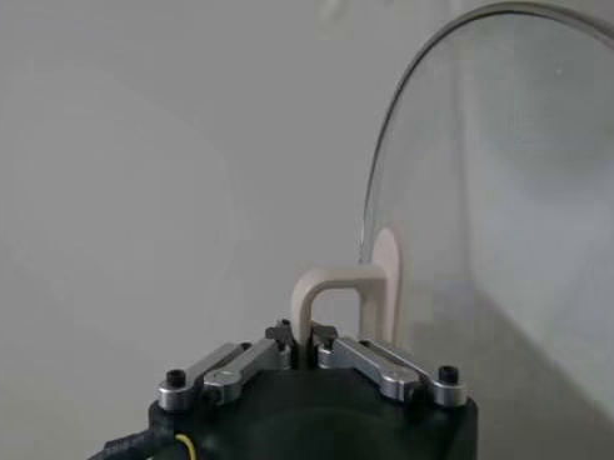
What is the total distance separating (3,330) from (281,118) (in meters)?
0.557

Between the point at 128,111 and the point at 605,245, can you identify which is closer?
the point at 605,245

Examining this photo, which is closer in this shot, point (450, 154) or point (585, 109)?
point (585, 109)

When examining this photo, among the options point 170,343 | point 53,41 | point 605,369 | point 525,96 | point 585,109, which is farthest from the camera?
point 170,343

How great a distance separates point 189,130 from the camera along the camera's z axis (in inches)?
22.27

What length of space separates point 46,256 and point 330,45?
51.7cm

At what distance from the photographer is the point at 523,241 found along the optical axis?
46.7cm

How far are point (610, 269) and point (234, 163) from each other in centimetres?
43.8

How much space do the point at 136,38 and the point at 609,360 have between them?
63.2cm

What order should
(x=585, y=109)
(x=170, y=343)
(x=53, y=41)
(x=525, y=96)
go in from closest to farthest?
(x=585, y=109) → (x=525, y=96) → (x=53, y=41) → (x=170, y=343)

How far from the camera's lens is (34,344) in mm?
628

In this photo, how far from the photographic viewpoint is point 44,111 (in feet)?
1.806

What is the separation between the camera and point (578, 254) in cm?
37.7

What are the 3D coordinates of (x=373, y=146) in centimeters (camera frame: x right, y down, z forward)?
(9.2, -11.7, 58.9)

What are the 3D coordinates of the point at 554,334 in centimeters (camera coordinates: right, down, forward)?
(25.5, 10.8, 44.1)

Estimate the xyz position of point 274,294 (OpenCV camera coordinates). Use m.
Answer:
(-0.051, 0.099, 0.629)

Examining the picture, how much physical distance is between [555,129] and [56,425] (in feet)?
2.692

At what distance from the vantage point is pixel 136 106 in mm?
553

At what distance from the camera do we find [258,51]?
0.549m

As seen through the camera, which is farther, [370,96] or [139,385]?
[139,385]

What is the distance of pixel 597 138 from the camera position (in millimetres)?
327

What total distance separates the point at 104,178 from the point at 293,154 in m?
0.274

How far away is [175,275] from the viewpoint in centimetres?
61.1
